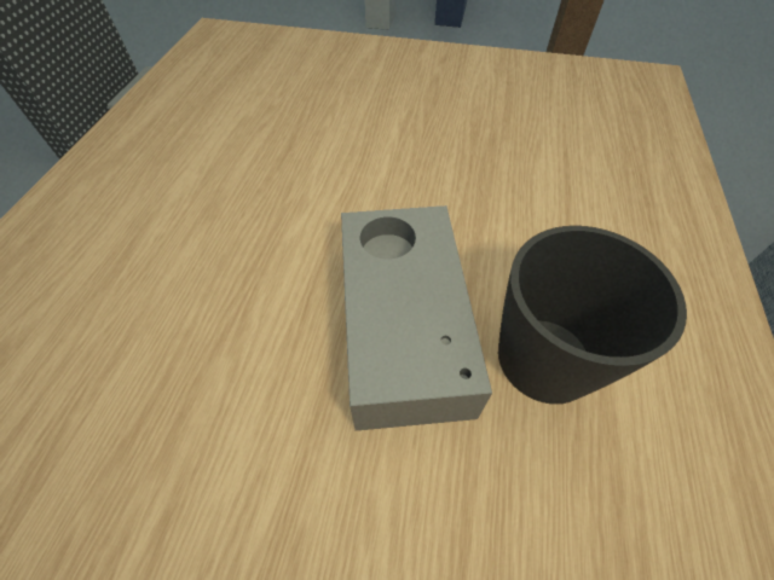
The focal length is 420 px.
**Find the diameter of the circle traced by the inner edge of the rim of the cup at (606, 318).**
74mm

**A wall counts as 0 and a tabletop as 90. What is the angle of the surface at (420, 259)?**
90°

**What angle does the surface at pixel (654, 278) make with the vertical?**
5°

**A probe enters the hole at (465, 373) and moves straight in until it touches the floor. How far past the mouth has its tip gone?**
9mm

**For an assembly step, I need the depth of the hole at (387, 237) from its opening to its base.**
18mm

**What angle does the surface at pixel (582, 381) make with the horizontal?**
83°

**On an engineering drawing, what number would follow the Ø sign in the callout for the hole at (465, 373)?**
6mm

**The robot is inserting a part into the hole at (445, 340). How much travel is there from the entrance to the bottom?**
3mm

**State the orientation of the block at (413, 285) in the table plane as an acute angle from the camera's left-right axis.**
85°

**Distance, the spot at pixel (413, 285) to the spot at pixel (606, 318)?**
116mm

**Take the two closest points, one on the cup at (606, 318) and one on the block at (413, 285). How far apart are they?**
15mm

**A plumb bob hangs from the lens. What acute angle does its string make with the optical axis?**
34°

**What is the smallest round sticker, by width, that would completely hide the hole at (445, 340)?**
6mm

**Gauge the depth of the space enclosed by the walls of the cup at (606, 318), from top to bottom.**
78mm

